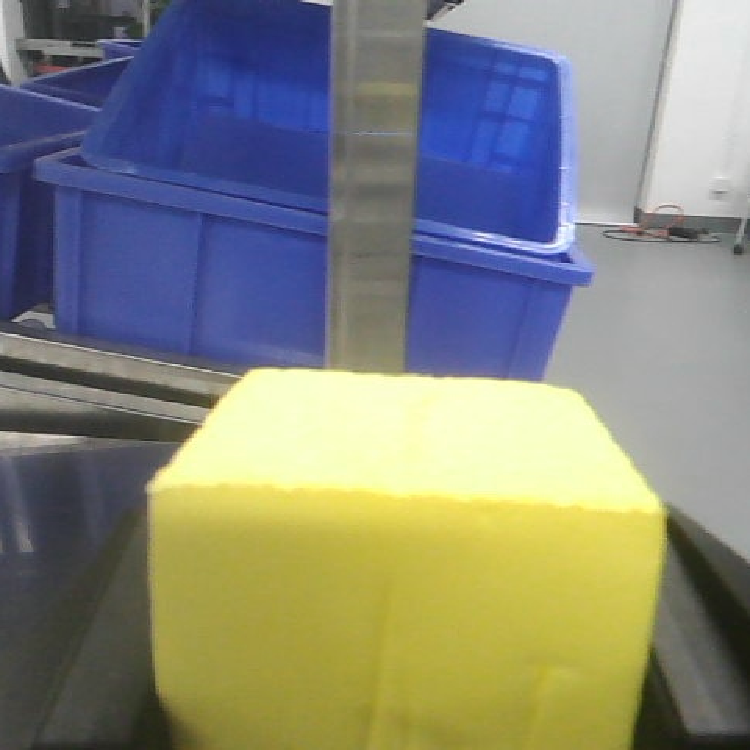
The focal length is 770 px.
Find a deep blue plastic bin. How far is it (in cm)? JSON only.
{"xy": [217, 108], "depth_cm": 91.2}
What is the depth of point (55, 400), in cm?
63.3
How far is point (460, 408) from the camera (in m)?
0.096
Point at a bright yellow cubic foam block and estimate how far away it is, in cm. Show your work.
Location: (402, 563)
Edge pixels: (150, 560), (661, 560)
Size in the image = 661 - 150 = 511 px
Actual size ≈ 5.0 cm
Depth = focal length × actual size / size in the image = 770 × 5.0 / 511 = 7.5 cm
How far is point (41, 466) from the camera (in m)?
0.576
